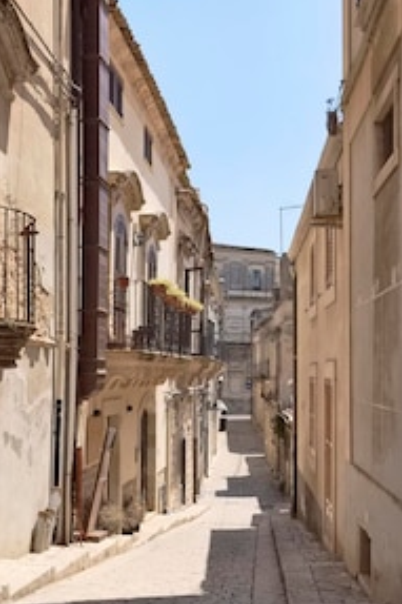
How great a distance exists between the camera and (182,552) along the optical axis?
585 inches

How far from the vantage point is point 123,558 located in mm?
13559

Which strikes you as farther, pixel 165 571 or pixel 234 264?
pixel 234 264

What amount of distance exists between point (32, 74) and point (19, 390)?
3.34 metres

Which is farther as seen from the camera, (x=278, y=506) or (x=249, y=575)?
(x=278, y=506)

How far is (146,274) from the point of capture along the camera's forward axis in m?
21.2

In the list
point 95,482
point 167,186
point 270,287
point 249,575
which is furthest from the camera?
point 270,287

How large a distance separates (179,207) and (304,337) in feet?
32.2

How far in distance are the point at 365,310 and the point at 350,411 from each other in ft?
4.87

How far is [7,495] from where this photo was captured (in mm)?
10388

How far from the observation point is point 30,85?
11.5 m

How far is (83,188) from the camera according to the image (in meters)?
14.1

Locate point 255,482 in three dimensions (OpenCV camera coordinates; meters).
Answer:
(1.84, 6.15, 36.09)

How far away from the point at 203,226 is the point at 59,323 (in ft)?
70.8

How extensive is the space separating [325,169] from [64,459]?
4.81 m

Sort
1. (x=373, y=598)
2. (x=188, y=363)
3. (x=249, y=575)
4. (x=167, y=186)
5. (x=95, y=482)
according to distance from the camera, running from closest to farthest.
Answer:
(x=373, y=598) → (x=249, y=575) → (x=95, y=482) → (x=188, y=363) → (x=167, y=186)

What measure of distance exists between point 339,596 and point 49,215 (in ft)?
19.2

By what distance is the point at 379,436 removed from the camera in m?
8.85

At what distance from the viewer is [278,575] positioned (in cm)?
1094

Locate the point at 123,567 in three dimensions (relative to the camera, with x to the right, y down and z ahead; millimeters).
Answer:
(-901, 3059, 12156)

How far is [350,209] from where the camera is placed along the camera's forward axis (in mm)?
11238

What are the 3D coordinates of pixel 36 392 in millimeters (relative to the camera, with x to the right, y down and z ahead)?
(-1805, 995, 11520)

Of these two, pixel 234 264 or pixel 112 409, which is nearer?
pixel 112 409
